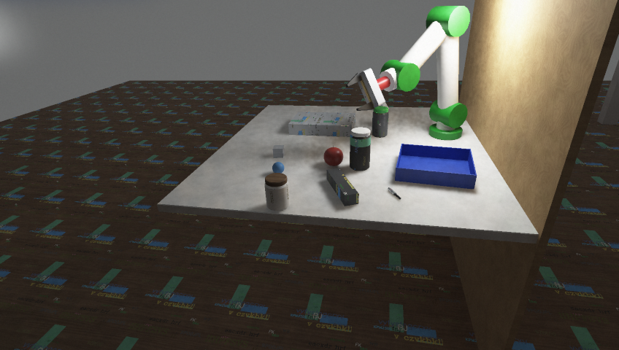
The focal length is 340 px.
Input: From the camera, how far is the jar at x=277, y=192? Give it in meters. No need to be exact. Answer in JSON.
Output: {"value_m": 1.0}
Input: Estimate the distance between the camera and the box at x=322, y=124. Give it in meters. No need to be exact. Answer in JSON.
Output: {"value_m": 1.5}
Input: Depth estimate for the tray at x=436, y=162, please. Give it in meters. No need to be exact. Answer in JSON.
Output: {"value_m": 1.2}
